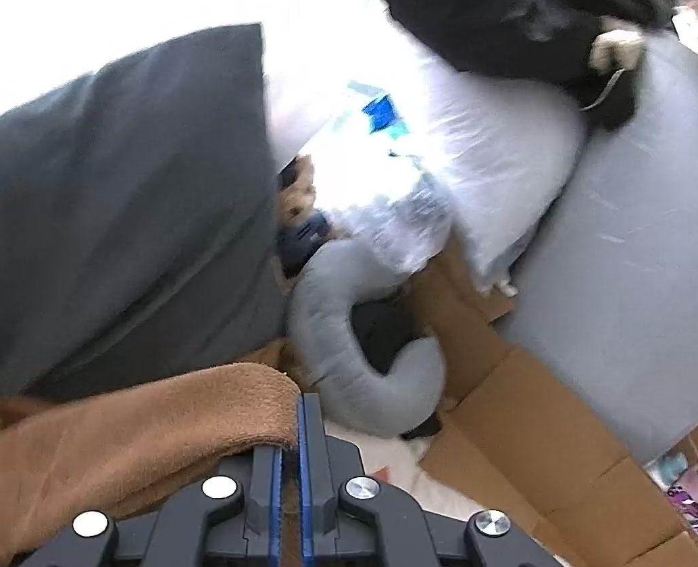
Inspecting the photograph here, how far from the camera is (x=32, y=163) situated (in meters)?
0.268

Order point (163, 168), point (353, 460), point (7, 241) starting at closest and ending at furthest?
1. point (353, 460)
2. point (7, 241)
3. point (163, 168)

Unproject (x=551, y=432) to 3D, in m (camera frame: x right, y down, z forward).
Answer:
(0.373, 0.258, 0.652)

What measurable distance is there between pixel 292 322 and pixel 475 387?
1.303 ft

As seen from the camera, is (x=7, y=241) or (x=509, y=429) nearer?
(x=7, y=241)

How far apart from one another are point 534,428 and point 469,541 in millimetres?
727

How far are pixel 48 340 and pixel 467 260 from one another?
0.567m

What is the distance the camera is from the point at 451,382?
75.8cm

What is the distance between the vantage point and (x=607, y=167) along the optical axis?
0.517m

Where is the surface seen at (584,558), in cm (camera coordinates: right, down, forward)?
(49.1, 52.3, 58.9)

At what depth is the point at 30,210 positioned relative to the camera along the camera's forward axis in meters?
0.269

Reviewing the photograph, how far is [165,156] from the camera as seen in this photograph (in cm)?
34.5

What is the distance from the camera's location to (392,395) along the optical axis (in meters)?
0.565

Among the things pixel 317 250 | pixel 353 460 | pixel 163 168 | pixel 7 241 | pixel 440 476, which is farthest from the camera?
pixel 440 476

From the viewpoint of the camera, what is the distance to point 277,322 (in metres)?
0.522

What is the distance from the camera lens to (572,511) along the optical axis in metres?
0.619

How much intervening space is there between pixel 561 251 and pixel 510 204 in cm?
14.7

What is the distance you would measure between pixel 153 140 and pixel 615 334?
689mm

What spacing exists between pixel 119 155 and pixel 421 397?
50.9 centimetres

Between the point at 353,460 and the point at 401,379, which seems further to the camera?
the point at 401,379

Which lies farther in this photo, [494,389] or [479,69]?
[494,389]

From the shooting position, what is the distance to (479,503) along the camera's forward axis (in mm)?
657

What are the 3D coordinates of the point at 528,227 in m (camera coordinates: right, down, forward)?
(0.263, -0.081, 0.564)
